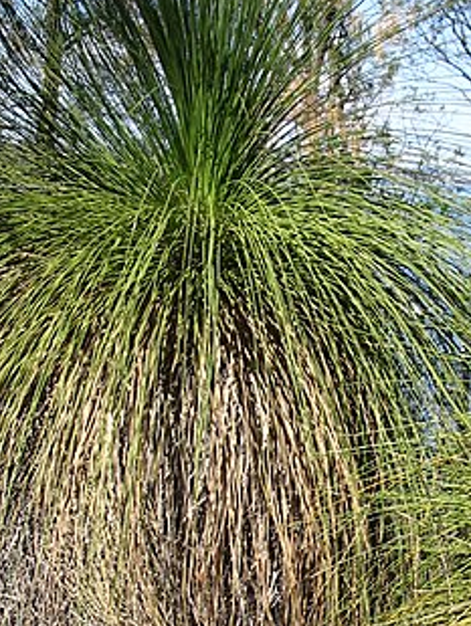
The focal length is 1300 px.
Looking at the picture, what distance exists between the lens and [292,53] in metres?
3.47

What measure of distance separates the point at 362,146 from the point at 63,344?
3.20 feet

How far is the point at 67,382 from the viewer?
3.02 m

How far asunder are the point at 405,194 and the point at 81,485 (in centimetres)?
115

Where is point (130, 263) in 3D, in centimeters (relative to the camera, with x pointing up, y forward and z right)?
(12, 310, -25)

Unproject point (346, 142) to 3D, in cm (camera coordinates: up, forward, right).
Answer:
(45, 348, 30)

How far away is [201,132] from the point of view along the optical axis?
10.8 feet

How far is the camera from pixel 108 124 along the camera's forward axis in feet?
11.2

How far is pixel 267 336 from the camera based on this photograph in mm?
3133

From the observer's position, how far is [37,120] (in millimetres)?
3545

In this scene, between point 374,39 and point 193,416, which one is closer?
point 193,416

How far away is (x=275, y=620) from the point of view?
9.99 ft

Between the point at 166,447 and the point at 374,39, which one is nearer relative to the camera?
the point at 166,447

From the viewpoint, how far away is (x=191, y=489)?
3.00 metres

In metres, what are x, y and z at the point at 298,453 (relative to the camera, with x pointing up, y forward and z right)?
(-0.33, 3.04, 0.15)

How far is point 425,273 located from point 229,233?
0.50 metres

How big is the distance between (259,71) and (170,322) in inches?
28.9

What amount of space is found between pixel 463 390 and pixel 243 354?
56cm

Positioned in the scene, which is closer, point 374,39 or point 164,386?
point 164,386

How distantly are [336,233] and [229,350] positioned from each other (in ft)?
1.30

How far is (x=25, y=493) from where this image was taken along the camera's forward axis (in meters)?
3.08
